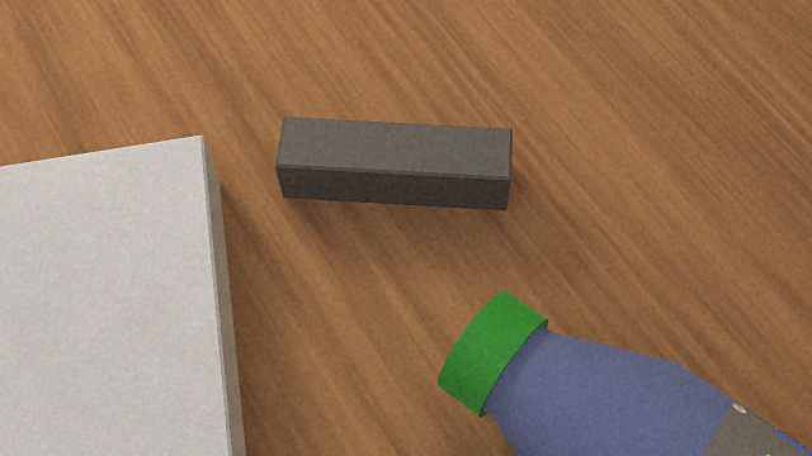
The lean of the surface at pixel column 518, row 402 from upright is 43°.
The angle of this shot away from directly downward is 29°.
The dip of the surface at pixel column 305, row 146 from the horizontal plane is 0°.
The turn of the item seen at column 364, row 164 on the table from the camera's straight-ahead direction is 84°.
